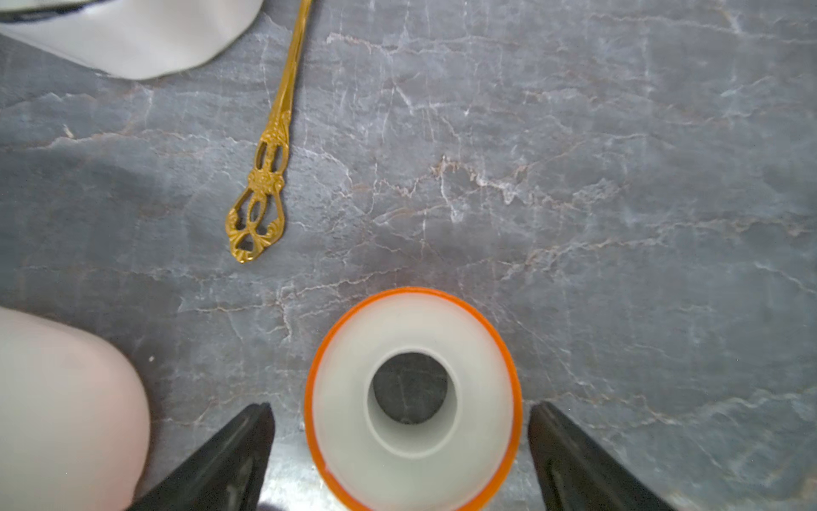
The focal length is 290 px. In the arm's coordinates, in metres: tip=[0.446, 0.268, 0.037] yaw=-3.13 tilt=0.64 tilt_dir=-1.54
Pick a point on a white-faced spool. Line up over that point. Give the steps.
White-faced spool: at (438, 463)
Where the gripper would land: (402, 395)
Gap right in the picture ≈ 0.013 m
Gap up in the picture ≈ -0.015 m
Picture right, in the arm's axes = (cos(yaw), sin(yaw)) = (cos(-3.13), sin(-3.13)) = (-1.000, -0.012)
Picture up, in the arm's axes = (-sin(yaw), cos(yaw)) = (0.012, -1.000)
Move = gap right * picture right + gap up * picture up = 0.013 * (-1.000, -0.012) + (-0.015) * (0.012, -1.000) = (-0.013, 0.015) m
Goal = tip + move = (0.446, 0.268) + (-0.013, 0.015) = (0.433, 0.283) m
Distance to move = sqrt((-0.013)^2 + 0.015^2) = 0.01985 m
Lined up before the move (within 0.02 m)? 0.01985 < 0.02, so yes
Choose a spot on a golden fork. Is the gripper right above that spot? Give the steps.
Golden fork: at (251, 236)
Where the gripper would land: (402, 395)
Gap right in the picture ≈ -0.067 m
Gap up in the picture ≈ 0.062 m
Picture right, in the arm's axes = (cos(yaw), sin(yaw)) = (cos(-3.13), sin(-3.13)) = (-1.000, -0.012)
Picture up, in the arm's axes = (-sin(yaw), cos(yaw)) = (0.012, -1.000)
Move = gap right * picture right + gap up * picture up = -0.067 * (-1.000, -0.012) + 0.062 * (0.012, -1.000) = (0.068, -0.061) m
Goal = tip + move = (0.446, 0.268) + (0.068, -0.061) = (0.514, 0.207) m
Distance to move = sqrt(0.068^2 + (-0.061)^2) = 0.091 m
Lined up (within 0.02 m)? 0.091 >= 0.02, so no
